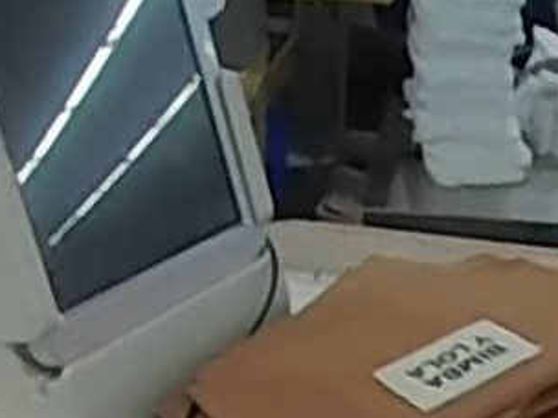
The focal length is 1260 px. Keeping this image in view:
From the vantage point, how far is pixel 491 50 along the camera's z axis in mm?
1644

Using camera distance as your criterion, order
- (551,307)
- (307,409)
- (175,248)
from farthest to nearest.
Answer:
(175,248), (551,307), (307,409)

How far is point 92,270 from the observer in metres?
0.57

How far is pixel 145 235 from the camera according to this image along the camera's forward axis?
587 millimetres

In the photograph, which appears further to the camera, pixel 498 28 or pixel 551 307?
pixel 498 28

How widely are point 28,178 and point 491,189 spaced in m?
1.21

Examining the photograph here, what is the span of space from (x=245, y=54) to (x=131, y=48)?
1554mm

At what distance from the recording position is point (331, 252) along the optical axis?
0.72 m

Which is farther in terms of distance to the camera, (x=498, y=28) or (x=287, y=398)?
(x=498, y=28)

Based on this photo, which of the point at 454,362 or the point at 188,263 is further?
the point at 188,263

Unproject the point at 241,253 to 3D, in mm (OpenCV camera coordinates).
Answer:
(-18, 22, 632)

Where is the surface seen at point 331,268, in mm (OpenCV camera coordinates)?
(30, 34, 720)

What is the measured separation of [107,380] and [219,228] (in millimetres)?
104

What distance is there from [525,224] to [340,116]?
4.002 feet

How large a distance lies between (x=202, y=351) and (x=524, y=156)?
117.4 centimetres

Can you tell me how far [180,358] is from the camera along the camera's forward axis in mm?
588

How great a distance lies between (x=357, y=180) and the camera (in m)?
2.62

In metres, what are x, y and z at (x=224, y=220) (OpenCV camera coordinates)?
(-0.027, 0.006, 0.630)

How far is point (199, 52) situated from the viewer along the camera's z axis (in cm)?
62.4

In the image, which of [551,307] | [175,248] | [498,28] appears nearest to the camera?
[551,307]

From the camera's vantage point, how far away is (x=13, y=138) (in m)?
0.55

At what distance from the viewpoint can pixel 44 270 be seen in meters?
0.54

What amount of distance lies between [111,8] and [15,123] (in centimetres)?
8.4
